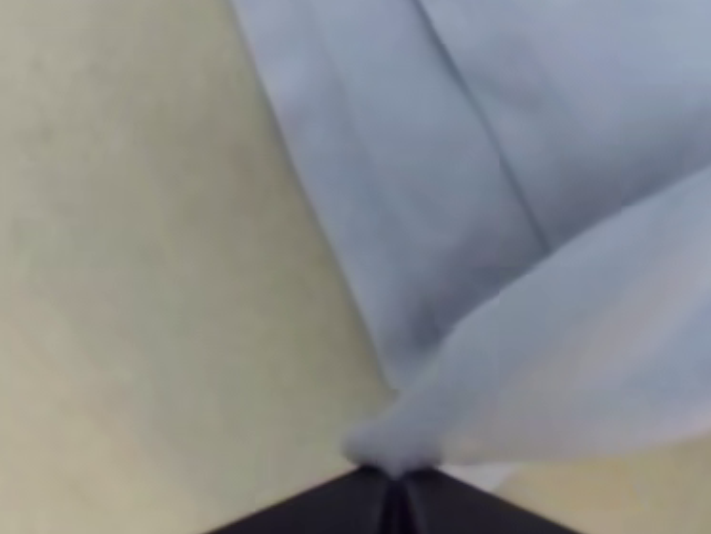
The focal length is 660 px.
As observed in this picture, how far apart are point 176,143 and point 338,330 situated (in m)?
0.07

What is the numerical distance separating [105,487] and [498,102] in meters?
0.16

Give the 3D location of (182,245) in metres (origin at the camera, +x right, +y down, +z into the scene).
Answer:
(-0.046, -0.006, 0.171)

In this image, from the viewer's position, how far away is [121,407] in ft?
0.59

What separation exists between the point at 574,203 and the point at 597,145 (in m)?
0.02

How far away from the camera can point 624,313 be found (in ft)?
0.56

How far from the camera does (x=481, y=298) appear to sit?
0.18m

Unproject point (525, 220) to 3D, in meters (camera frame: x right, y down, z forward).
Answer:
(0.045, -0.013, 0.173)

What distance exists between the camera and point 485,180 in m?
0.17

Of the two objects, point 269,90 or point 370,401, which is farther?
point 370,401

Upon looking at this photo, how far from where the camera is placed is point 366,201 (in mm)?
171

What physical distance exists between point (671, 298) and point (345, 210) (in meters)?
0.09

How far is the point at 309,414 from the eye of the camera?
7.24 inches

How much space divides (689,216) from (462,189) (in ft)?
0.22

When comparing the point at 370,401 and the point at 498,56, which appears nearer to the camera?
the point at 498,56

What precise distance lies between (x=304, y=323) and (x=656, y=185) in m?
0.10

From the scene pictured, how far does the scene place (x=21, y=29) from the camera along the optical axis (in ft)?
0.51

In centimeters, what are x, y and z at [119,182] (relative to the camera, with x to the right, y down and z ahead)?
(-6.3, -2.3, 16.6)

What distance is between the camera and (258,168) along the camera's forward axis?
6.59 inches

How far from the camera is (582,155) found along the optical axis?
16.9cm
